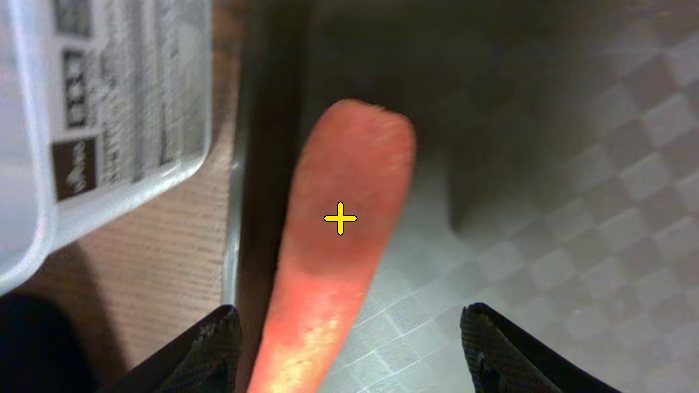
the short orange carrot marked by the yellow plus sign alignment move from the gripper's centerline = left: 0.2 centimeters and up: 3.0 centimeters
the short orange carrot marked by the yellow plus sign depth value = 8.6 centimeters
